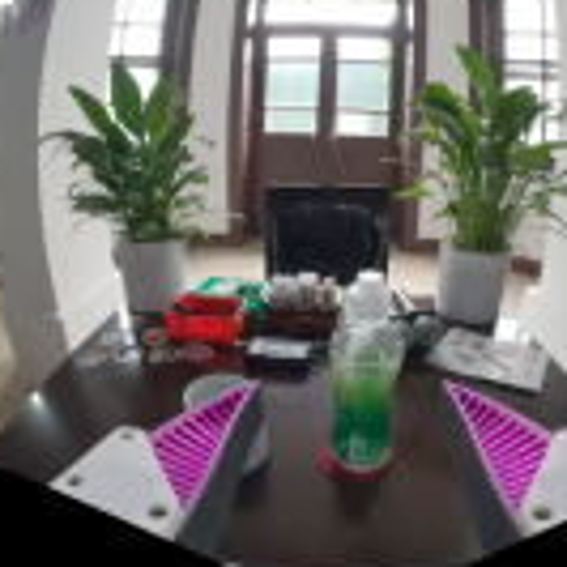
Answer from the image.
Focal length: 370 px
Estimate the distance that separates the double door @ (326, 74) and pixel (343, 249).
=> 9.1 ft
depth of the double door @ (326, 74)
=> 10.5 ft
What's the camera depth reading for pixel (300, 130)?
=> 11.4 ft
What distance is pixel (326, 159) from the camera at?
=> 11.6 ft
does pixel (377, 10) exceed 6 ft in distance from the camera
True or false?
=> True
Pixel (87, 300): more than 2.6 ft from the lens or not? True or false?
=> True
